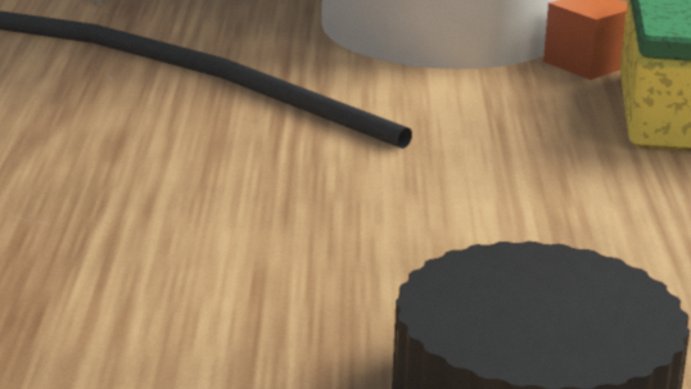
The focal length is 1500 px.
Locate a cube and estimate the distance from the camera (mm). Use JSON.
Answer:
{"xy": [585, 34], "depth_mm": 425}

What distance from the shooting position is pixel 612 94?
1.376 feet

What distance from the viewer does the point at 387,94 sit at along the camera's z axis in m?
0.41

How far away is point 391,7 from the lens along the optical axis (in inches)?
16.95

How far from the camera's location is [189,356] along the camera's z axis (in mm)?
292

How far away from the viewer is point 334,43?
0.45 m

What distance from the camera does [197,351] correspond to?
294 mm

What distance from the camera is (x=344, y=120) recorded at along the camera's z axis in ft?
1.28

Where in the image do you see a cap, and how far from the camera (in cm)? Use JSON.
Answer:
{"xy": [538, 360], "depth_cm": 25.8}

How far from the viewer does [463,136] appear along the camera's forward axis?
1.281 ft
